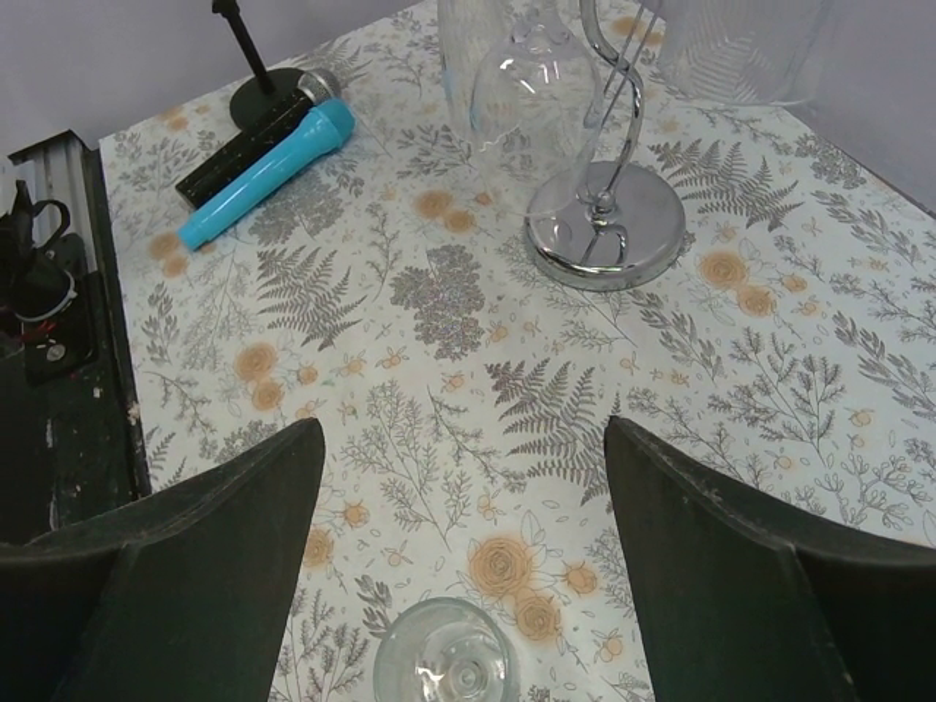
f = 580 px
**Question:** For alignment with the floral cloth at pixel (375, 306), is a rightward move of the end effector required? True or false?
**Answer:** false

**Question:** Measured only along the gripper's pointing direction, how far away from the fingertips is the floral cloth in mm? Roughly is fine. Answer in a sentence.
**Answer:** Looking down the gripper's axis, the fingertips are behind the floral cloth by 302mm.

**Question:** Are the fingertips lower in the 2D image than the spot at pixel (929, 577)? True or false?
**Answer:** False.

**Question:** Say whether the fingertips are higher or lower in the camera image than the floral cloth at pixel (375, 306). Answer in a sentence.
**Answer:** The fingertips are lower in the camera image.

